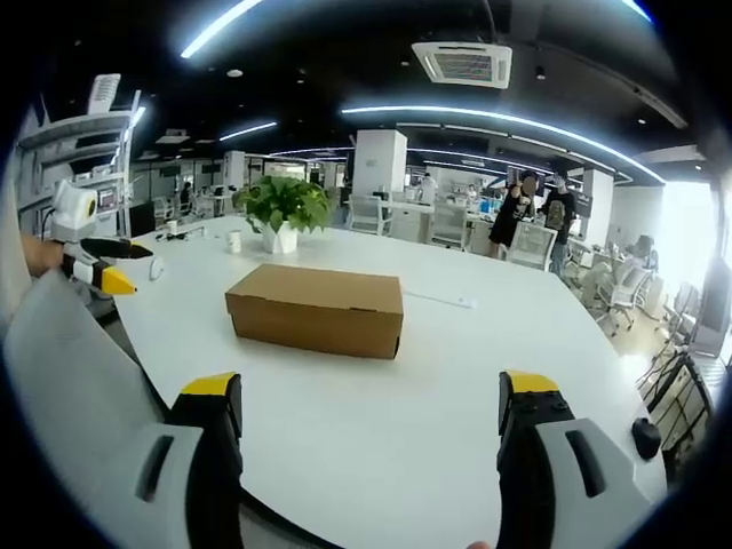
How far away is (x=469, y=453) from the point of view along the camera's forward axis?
0.673 ft

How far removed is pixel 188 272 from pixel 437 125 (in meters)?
5.47

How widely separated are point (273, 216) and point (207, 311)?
39.1cm

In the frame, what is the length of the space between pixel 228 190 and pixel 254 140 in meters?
1.56

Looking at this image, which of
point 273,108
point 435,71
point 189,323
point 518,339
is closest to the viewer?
point 189,323

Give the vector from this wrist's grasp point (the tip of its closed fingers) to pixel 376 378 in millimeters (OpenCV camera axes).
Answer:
(4, 105, 209)

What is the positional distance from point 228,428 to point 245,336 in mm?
375

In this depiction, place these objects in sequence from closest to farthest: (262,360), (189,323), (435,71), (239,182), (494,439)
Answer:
(494,439) → (262,360) → (189,323) → (435,71) → (239,182)

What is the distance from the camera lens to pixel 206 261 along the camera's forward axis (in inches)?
29.37

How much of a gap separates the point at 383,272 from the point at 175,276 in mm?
691

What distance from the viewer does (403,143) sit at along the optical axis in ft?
17.91

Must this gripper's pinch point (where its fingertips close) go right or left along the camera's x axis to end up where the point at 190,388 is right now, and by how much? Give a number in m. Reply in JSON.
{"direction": "left", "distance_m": 0.089}

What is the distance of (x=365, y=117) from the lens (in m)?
4.58

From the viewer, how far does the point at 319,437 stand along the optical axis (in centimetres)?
22.9

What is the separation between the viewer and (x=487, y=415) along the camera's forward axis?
0.26 metres

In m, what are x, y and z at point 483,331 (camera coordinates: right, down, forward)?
(0.252, 0.130, 0.468)

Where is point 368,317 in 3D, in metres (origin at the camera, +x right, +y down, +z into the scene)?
(0.003, 0.068, 0.350)

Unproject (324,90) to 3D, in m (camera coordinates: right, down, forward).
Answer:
(-0.722, -3.058, 3.210)

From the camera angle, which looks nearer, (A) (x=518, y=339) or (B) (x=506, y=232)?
(A) (x=518, y=339)

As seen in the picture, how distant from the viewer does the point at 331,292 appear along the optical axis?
0.40m

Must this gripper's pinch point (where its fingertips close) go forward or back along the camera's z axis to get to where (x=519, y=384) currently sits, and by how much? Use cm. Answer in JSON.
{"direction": "back", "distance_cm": 4.7}

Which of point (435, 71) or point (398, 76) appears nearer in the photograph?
point (435, 71)

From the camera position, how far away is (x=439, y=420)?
261 mm

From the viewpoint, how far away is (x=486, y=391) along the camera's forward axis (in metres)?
0.30

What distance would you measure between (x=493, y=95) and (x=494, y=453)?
13.599ft

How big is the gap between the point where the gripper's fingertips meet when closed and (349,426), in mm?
184
